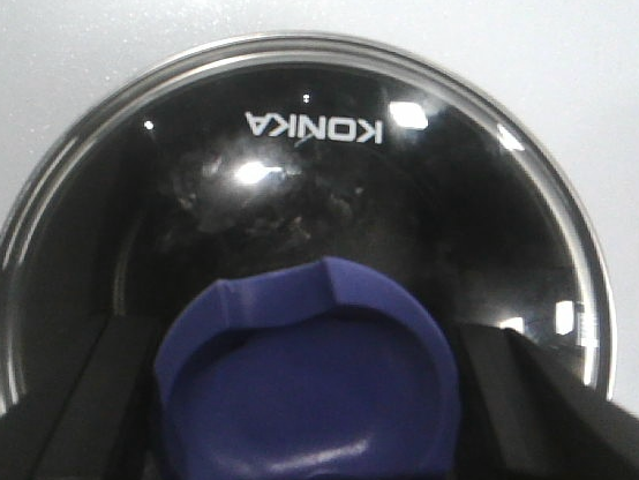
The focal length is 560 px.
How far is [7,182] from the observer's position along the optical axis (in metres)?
0.237

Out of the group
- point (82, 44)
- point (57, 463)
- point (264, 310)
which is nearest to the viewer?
point (57, 463)

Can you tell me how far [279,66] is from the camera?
150 mm

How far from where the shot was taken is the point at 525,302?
0.519 ft

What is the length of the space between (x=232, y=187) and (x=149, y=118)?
2.9 cm

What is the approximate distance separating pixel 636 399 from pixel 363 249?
0.596 feet

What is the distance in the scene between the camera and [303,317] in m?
0.097

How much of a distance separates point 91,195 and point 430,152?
0.306ft

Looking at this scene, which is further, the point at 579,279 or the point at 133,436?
the point at 579,279

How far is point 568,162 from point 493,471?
199 mm

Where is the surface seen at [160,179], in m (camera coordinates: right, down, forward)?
(-0.043, -0.016, 0.151)

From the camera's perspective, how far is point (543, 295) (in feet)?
0.520

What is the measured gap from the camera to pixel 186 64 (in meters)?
0.152

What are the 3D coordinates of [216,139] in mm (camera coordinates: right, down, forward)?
(-28, -27, 150)

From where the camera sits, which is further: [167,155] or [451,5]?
[451,5]

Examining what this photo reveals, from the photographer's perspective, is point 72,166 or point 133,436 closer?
point 133,436

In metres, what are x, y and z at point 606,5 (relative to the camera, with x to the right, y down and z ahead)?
(0.124, -0.101, 0.248)

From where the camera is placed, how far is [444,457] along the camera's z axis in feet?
0.318

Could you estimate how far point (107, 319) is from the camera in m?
0.100

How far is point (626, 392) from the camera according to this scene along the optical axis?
0.853 ft

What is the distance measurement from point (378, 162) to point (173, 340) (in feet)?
0.259

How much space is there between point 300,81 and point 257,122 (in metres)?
0.016

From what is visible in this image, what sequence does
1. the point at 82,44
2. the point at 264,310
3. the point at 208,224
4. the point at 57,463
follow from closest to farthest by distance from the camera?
the point at 57,463 → the point at 264,310 → the point at 208,224 → the point at 82,44
